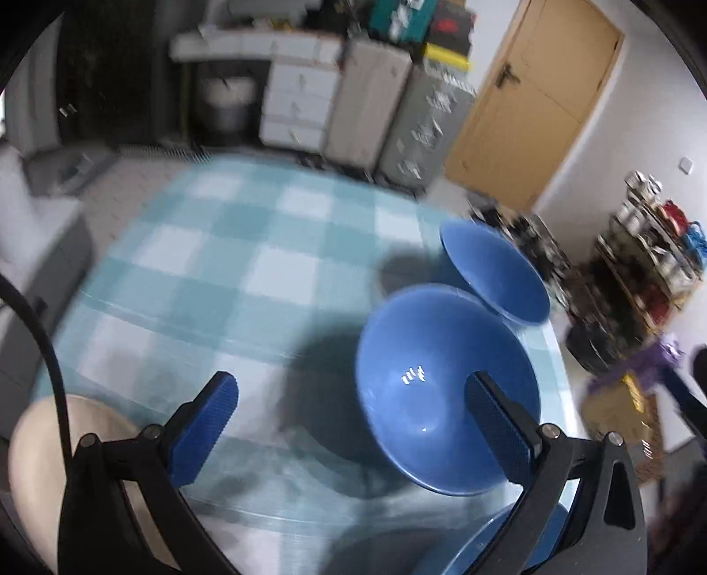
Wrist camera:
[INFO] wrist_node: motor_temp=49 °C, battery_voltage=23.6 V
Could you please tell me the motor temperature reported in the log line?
The reported motor temperature is 49 °C.
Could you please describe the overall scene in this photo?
A gripper with two dark-framed, blue-padded fingers reaches over a table with a teal and white checked covering, on which there are several blue bowls. Behind the table are a white set of drawers, grey upright cases and a closed light-brown door. On the right, a rack is filled with what look like shoes.
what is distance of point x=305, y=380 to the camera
about 230 mm
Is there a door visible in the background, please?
Yes, there is.
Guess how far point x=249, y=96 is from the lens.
about 1117 mm
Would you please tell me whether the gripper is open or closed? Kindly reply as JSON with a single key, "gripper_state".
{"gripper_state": "open"}
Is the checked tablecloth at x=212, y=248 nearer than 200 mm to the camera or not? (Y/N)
N
